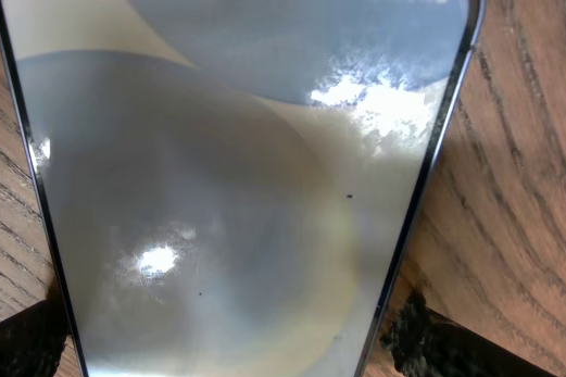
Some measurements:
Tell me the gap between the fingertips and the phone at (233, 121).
5.5 cm
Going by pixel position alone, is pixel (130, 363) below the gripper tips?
yes
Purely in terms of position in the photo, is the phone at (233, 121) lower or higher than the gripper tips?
higher
